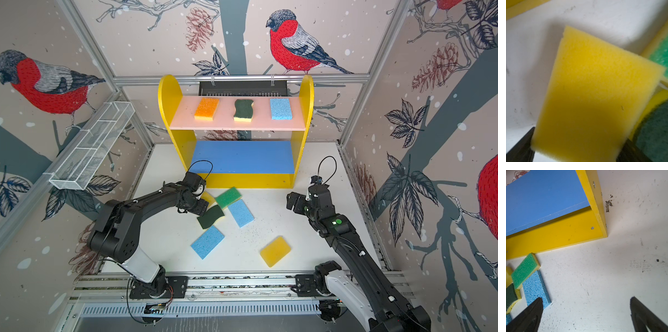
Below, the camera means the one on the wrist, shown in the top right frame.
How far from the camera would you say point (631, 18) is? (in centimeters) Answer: roughly 8.0 centimeters
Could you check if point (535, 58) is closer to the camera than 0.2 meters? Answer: yes
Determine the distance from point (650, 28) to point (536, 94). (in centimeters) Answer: roughly 12.0 centimeters
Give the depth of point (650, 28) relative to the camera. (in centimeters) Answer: roughly 8.3 centimeters
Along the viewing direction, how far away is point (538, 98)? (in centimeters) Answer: roughly 9.5 centimeters
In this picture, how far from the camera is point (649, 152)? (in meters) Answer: roughly 0.090 meters
